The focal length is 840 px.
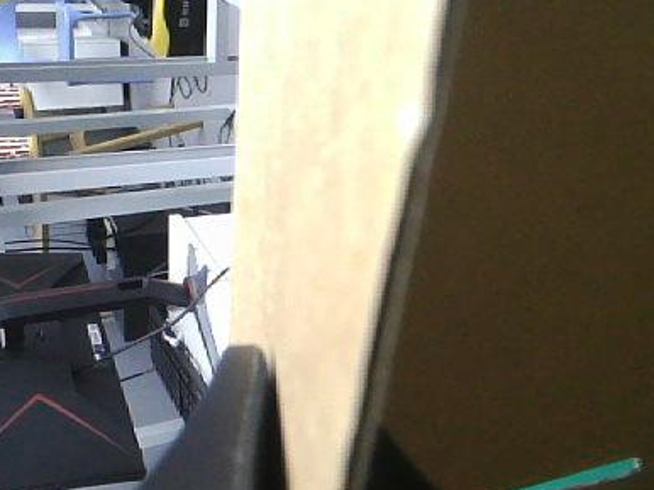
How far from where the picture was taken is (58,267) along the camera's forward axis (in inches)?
38.92

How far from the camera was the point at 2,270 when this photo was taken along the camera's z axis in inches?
38.66

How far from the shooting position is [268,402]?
0.330ft

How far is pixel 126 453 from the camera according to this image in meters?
0.83

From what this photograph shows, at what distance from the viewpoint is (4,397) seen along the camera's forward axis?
0.84 meters

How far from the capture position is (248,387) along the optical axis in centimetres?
10.2

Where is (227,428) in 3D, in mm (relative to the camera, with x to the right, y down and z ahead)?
(-11, 20, 92)

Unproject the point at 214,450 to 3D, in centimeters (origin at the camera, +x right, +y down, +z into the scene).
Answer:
(-1.2, 2.1, 8.8)

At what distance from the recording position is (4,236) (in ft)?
3.35

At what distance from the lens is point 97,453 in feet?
2.70

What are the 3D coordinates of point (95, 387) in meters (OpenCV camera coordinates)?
(-0.242, 0.149, 0.877)

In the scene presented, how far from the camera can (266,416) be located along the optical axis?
98 millimetres
